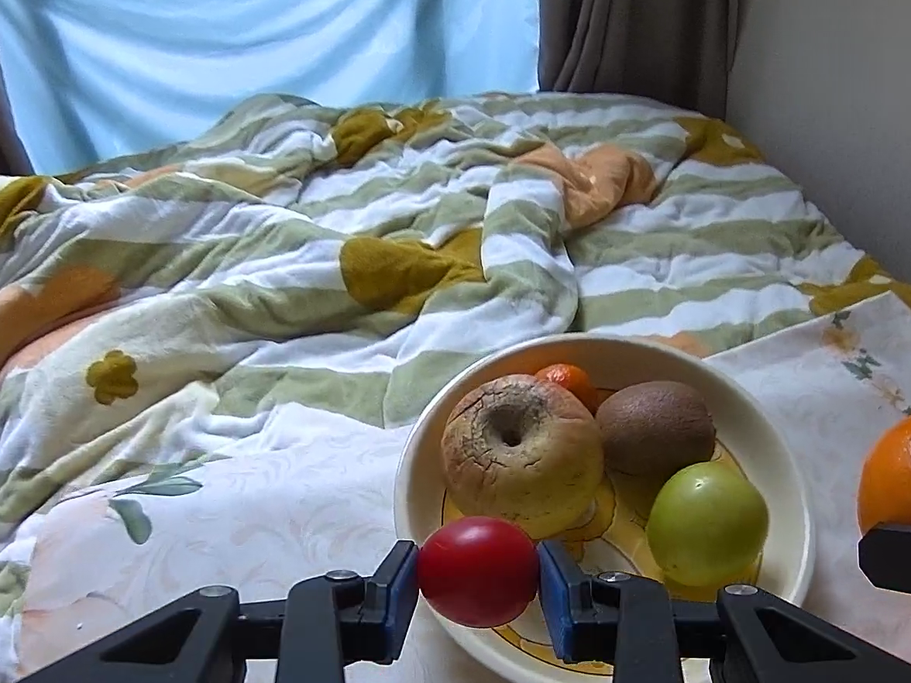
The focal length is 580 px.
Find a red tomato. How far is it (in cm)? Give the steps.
Position in the image: (476, 565)
Endpoints: (478, 516), (478, 627)
Size in the image = 627 − 516 = 111 px
Real size ≈ 2.8 cm
Depth = focal length × real size / size in the image = 580 × 2.8 / 111 = 14.6 cm
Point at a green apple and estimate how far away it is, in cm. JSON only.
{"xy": [709, 516], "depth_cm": 22.1}
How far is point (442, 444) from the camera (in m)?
0.249
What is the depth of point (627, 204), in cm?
80.0
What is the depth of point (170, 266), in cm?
68.8
